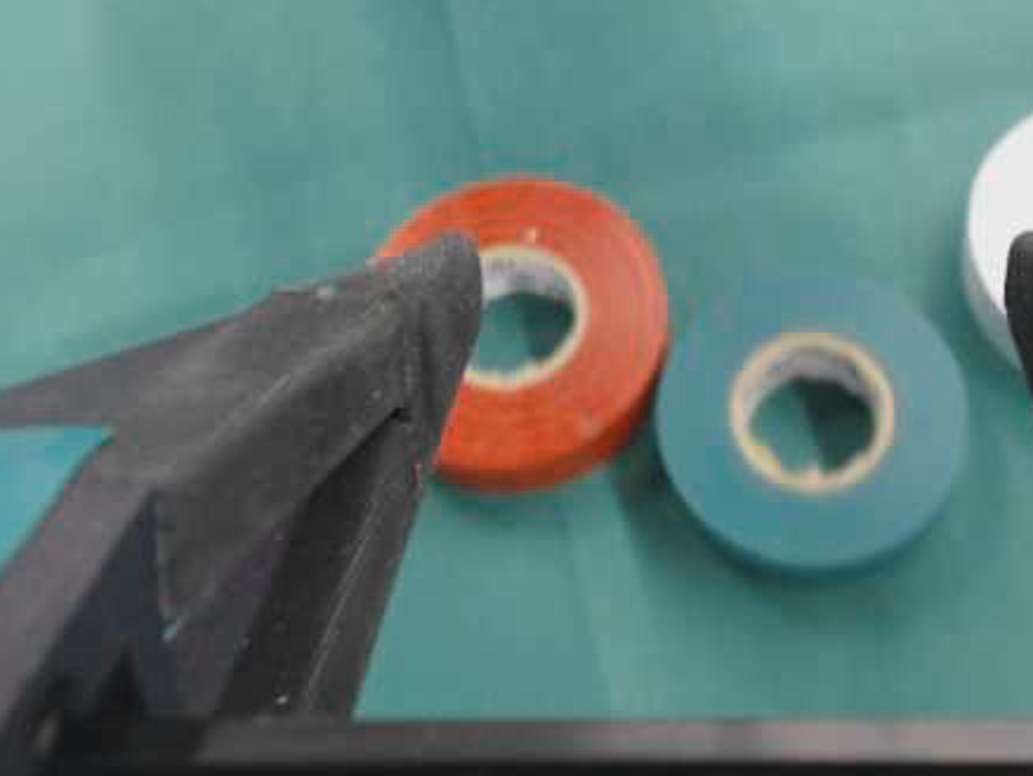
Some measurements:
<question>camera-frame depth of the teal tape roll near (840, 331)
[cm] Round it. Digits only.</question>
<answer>35</answer>
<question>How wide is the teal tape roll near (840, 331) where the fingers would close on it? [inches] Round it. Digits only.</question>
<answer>3</answer>
